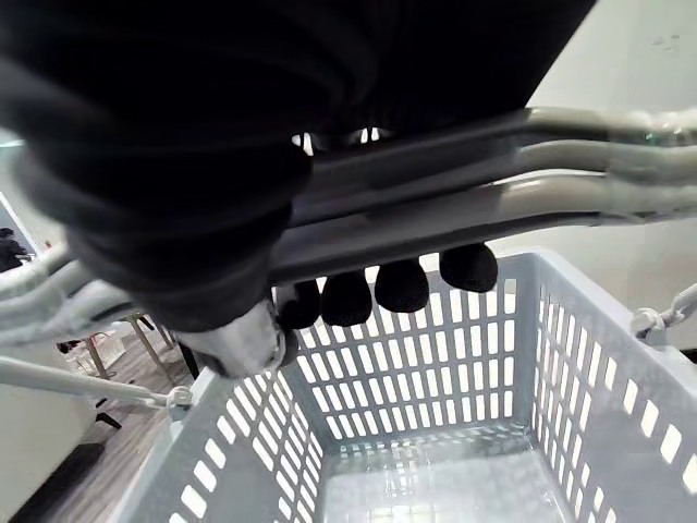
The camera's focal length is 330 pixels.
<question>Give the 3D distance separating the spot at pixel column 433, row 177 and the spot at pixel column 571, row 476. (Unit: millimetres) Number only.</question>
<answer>292</answer>
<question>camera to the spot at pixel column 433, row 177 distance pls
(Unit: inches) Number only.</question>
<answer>2.9</answer>
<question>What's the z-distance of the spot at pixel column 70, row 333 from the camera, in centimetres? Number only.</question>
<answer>8.3</answer>
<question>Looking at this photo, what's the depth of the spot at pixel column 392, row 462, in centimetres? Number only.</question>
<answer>34.2</answer>
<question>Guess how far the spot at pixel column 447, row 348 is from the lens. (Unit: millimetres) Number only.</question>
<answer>299</answer>
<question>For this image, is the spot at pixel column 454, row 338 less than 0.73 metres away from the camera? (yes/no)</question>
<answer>Yes.</answer>
